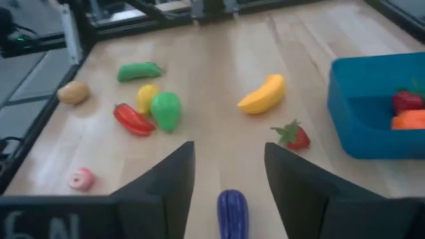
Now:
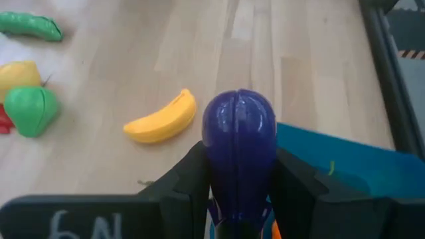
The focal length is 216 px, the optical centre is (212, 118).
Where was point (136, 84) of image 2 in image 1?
[228, 84]
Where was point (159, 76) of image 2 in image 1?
[243, 75]
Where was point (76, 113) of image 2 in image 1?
[193, 111]
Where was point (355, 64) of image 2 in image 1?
[386, 32]
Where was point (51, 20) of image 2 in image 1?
[152, 62]
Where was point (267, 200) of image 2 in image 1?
on the gripper
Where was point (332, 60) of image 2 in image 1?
[365, 34]
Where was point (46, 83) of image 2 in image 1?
hidden
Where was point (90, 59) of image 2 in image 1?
[187, 79]
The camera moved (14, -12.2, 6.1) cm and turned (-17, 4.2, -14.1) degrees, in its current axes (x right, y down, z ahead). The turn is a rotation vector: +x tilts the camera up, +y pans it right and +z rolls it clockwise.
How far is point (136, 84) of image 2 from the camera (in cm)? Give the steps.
In image 1: (228, 84)
Lens distortion: small
Corrected for the turn = (228, 84) rotated by (17, -4.2, 14.1) degrees = (230, 18)
Shift in x = 230 - 136 = 94 px
Pixels from centre = 230 - 212 = 18 px
Depth = (focal length · move right - pixels from centre · move ahead) / shift = (216 · 14 - 18 · 6.1) / 94 = (3024 - 109.8) / 94 = 2914.2 / 94 = 31.0 cm
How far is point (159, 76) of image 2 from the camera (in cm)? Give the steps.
In image 1: (243, 75)
Lens distortion: small
Corrected for the turn = (243, 75) rotated by (17, -4.2, 14.1) degrees = (248, 12)
Shift in x = 248 - 159 = 89 px
Pixels from centre = 248 - 212 = 36 px
Depth = (focal length · move right - pixels from centre · move ahead) / shift = (216 · 14 - 36 · 6.1) / 89 = (3024 - 219.6) / 89 = 2804.4 / 89 = 31.5 cm
